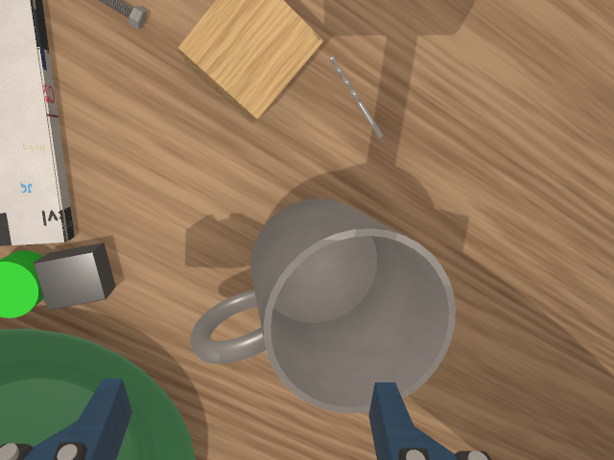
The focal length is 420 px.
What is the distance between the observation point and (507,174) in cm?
27.8

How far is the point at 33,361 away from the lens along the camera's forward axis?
23.5 cm

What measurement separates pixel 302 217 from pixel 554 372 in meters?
0.231

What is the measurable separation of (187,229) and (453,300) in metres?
0.150

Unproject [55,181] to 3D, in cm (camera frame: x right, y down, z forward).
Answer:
(-13.4, -2.6, 21.6)

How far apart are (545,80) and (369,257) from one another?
151 mm

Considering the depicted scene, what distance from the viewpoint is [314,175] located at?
0.255 meters

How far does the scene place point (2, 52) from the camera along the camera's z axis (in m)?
0.199

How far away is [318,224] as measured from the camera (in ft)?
0.623

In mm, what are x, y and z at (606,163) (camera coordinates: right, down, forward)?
(192, -43, 289)

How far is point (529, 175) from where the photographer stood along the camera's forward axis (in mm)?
281

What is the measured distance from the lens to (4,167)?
0.210 m

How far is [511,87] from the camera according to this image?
0.266m

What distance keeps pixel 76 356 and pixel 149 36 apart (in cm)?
18.3

